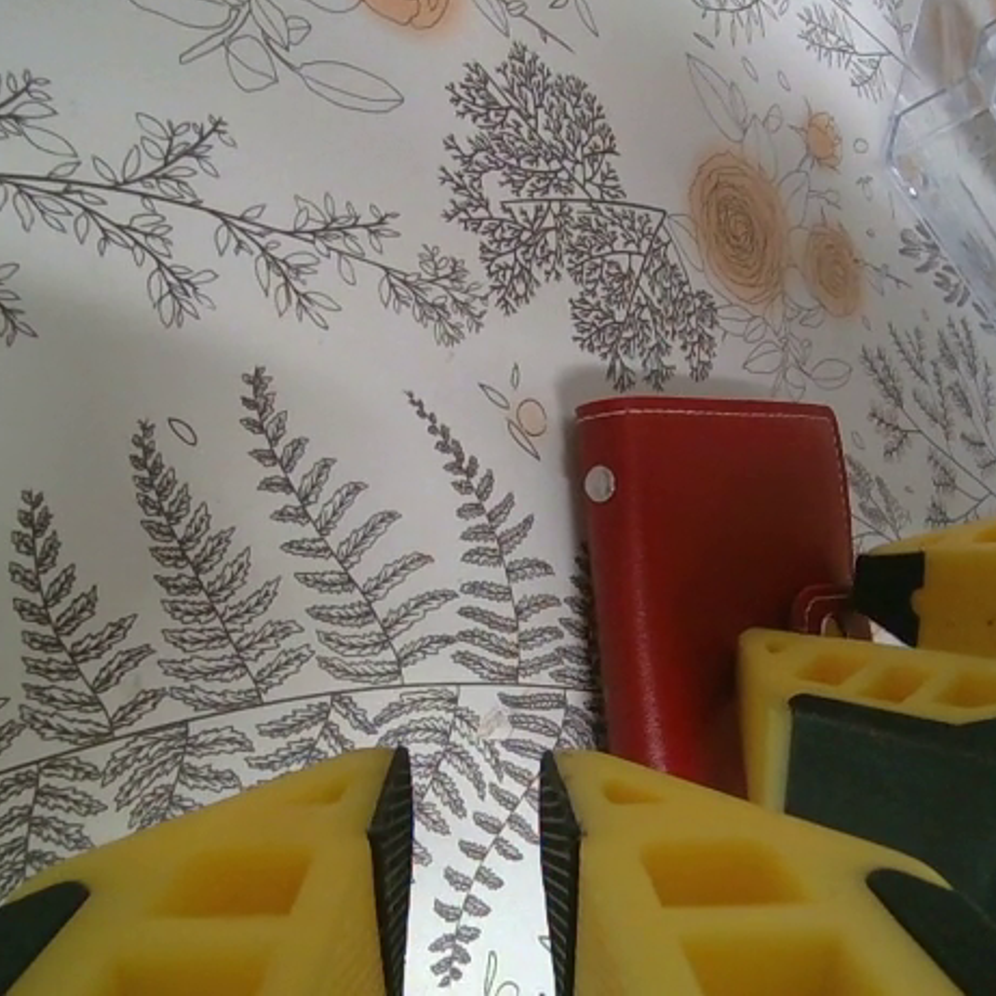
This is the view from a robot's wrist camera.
Query: lateral offset of the holder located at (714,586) from the end effector's fingertips. Round it.
Result: 0.05 m right or so.
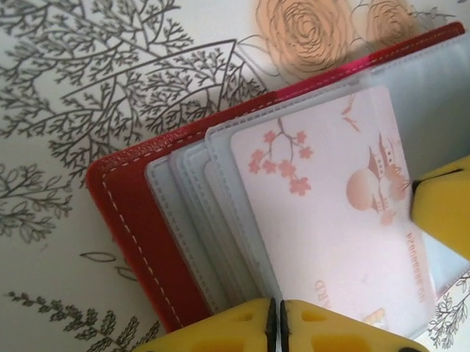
Query: lateral offset of the red card holder located at (140,208) from the end effector's fingertips. Round it.
Result: 0.03 m left or so.
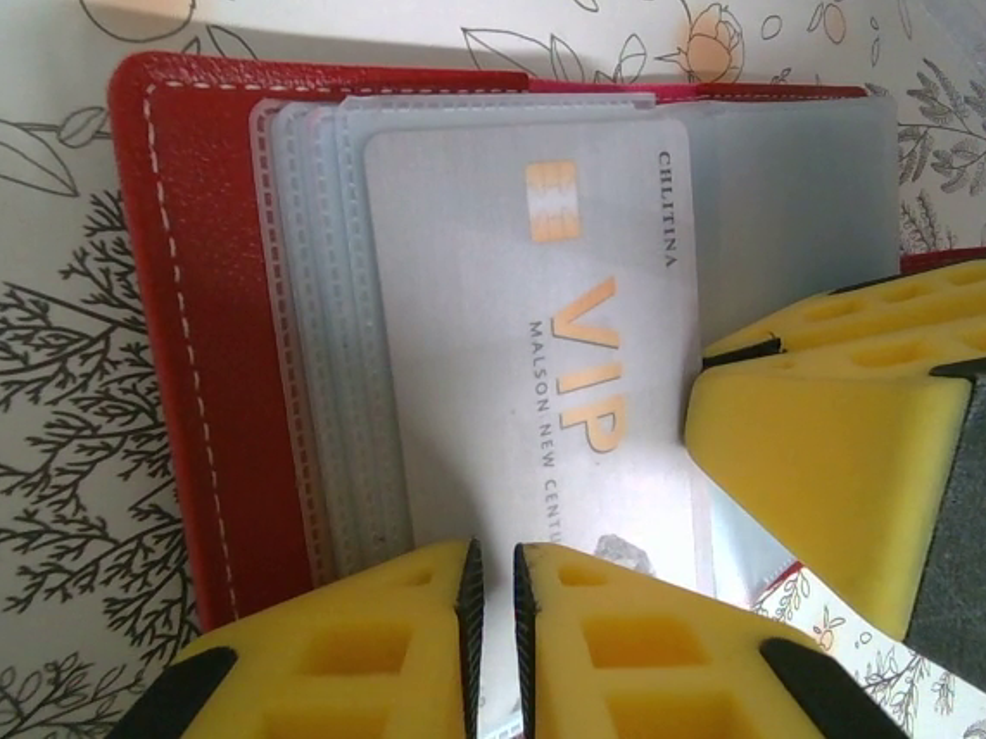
Query: lateral offset of the red folding card holder located at (189,344) from the end effector's fingertips. Round it.
Result: 0.04 m left or so.
